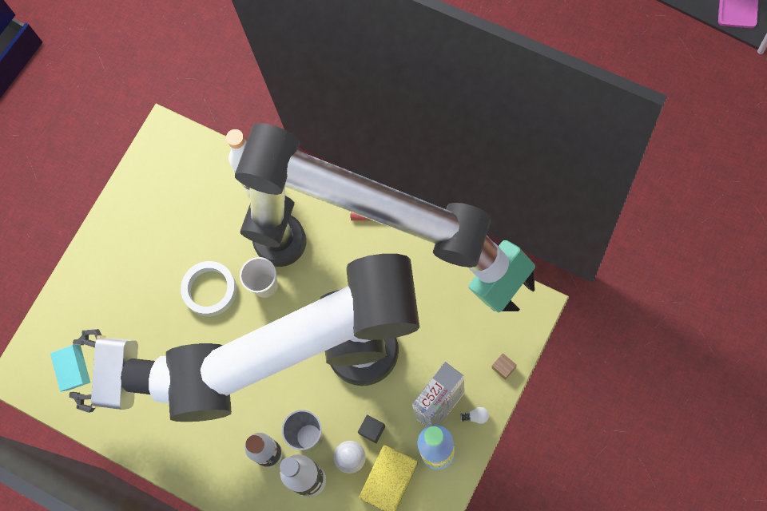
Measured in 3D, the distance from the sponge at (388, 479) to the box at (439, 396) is 0.21 m.
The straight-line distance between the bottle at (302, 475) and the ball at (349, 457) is 0.14 m.
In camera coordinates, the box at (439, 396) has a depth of 1.82 m.
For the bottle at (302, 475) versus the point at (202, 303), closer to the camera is the bottle at (302, 475).
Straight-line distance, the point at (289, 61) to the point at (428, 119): 0.36 m.
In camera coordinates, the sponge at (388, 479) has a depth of 1.93 m.
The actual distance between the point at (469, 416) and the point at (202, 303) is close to 0.55 m.
